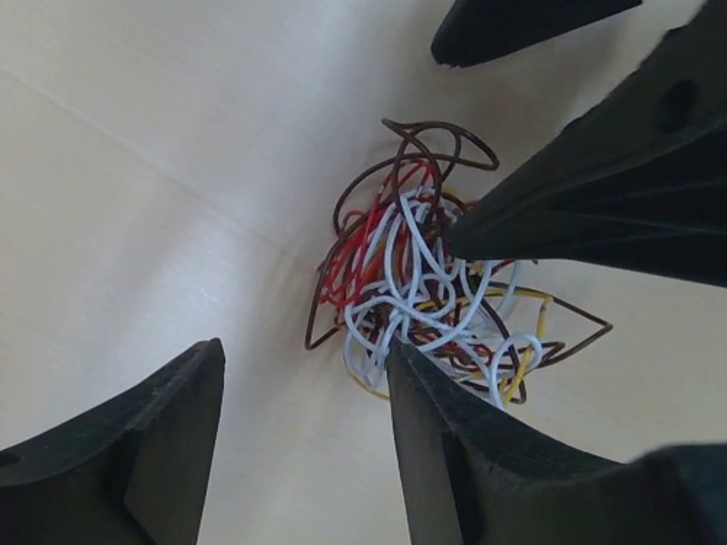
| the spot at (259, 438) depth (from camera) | 8.7 in. |
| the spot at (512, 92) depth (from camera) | 8.4 in. |
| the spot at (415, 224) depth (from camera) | 7.0 in. |
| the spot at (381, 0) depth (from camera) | 8.1 in. |
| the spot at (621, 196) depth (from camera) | 4.8 in. |
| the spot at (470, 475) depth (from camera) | 2.7 in. |
